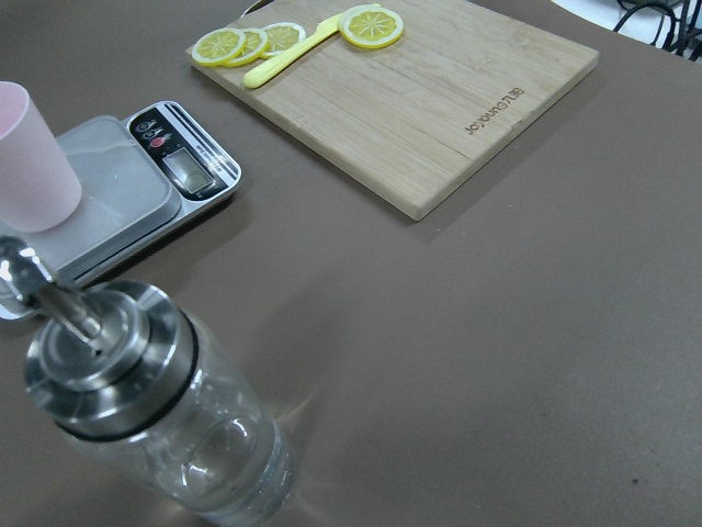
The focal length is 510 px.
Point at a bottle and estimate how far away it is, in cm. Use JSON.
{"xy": [137, 384], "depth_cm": 15.6}
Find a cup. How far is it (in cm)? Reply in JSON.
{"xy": [40, 186], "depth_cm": 34.0}
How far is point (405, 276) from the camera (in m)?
0.359
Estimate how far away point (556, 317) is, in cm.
32.7
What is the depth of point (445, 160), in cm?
39.5
